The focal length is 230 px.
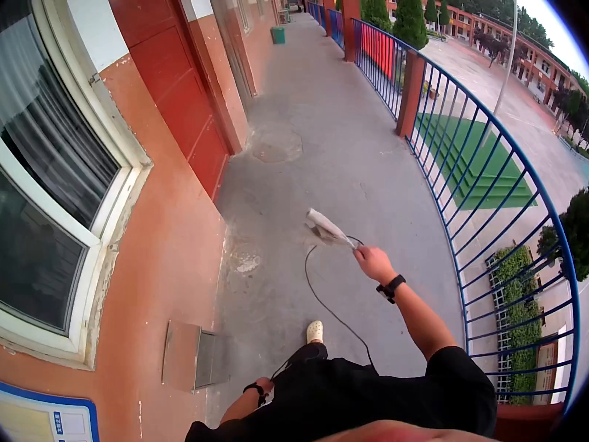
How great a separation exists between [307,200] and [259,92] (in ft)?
6.518

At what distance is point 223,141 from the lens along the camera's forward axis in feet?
6.741

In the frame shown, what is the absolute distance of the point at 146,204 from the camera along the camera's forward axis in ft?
2.880

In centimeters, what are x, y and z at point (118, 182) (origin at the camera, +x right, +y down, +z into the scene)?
(-78.5, -17.5, 78.0)

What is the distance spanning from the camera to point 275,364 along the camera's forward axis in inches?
50.27

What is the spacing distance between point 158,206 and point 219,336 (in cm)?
80.2

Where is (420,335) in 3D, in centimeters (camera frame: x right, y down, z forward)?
(28.7, 25.4, 40.0)

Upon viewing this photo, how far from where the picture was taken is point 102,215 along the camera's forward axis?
2.253ft

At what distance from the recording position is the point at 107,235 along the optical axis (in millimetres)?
691

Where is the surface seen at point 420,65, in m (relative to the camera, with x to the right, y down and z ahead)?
(1.198, -1.418, 1.474)

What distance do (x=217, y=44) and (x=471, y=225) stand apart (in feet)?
24.550

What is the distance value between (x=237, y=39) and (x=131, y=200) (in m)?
2.432

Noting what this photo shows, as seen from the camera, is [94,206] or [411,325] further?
[94,206]

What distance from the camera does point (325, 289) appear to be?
1492 millimetres

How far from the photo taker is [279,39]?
4056mm

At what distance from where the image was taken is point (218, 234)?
164.8cm

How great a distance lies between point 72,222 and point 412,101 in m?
2.639

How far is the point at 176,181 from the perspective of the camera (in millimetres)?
1123

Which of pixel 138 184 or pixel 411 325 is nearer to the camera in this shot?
pixel 411 325

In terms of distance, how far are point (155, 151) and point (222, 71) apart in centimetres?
126.2
